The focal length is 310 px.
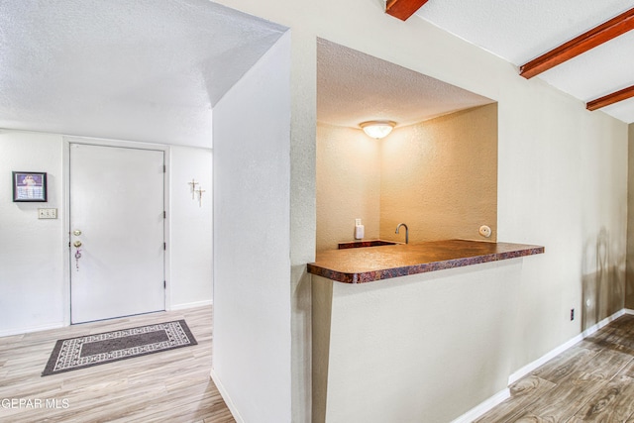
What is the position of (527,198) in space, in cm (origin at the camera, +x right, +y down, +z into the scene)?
(165, -10, 244)

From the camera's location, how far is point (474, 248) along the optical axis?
1.93 meters

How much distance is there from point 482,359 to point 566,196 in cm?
188

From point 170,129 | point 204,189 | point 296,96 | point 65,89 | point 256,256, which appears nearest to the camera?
point 296,96

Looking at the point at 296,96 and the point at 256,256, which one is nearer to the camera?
the point at 296,96

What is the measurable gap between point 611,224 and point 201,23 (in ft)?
15.4

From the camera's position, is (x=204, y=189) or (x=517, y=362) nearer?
(x=517, y=362)

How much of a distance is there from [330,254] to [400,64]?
1.08 metres

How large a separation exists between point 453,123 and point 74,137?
3926 mm

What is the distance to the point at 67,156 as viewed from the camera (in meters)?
3.45

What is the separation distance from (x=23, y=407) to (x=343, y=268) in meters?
2.50

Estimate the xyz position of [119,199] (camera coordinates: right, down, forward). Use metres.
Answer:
(-2.37, -0.14, 3.71)

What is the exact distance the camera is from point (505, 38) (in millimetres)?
1996

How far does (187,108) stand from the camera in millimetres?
2436

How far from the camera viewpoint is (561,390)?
2312 mm

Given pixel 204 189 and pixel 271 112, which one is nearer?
pixel 271 112

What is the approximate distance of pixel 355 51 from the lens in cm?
150

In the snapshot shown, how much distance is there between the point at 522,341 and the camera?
8.24 ft

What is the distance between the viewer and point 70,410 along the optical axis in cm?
207

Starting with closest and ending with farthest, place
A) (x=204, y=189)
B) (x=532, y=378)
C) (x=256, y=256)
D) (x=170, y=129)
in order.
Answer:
(x=256, y=256) < (x=532, y=378) < (x=170, y=129) < (x=204, y=189)

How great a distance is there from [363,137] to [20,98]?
2648mm

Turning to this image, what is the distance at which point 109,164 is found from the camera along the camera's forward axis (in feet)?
12.0

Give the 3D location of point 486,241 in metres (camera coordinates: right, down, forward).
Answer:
(1.22, 0.21, 2.22)
